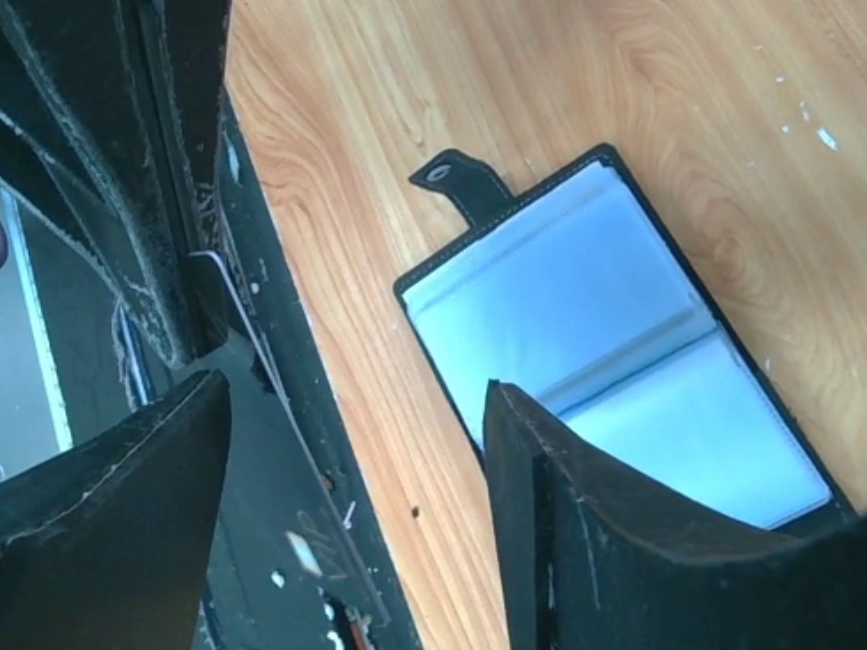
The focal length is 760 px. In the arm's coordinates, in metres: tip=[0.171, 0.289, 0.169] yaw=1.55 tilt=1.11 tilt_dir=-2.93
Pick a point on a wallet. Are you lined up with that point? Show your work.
Wallet: at (560, 305)
Going straight down, the gripper lands at: (549, 415)
Offset right in the picture ≈ 0.008 m
Offset up in the picture ≈ 0.039 m
Picture right, in the arm's axes = (cos(yaw), sin(yaw)) = (cos(1.55), sin(1.55)) = (0.021, 1.000)
Picture up, in the arm's axes = (-sin(yaw), cos(yaw)) = (-1.000, 0.021)
Move = offset right * picture right + offset up * picture up = 0.008 * (0.021, 1.000) + 0.039 * (-1.000, 0.021) = (-0.039, 0.009) m
New position = tip + move = (0.171, 0.289) + (-0.039, 0.009) = (0.132, 0.298) m
Distance to move = sqrt((-0.039)^2 + 0.009^2) = 0.040 m
Lined up (within 0.02 m)? 0.040 >= 0.02, so no
